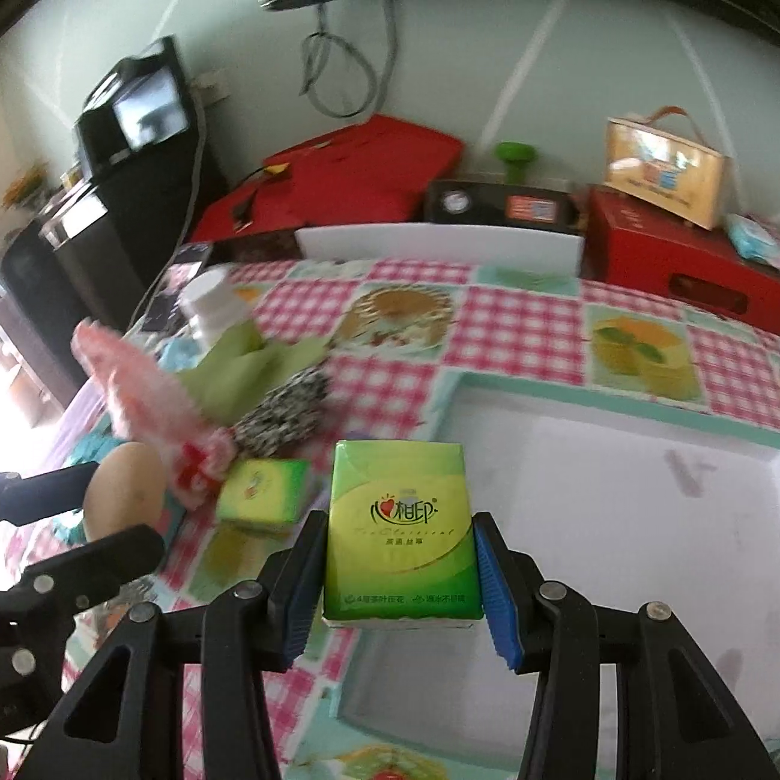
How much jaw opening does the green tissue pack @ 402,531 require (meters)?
My estimate is 0.043 m.
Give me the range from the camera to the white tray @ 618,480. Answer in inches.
It's about 8.3 in away.
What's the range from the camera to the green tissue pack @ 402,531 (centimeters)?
I'd say 10.5 cm.
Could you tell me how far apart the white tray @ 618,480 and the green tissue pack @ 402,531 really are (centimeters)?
About 18.1 cm apart.
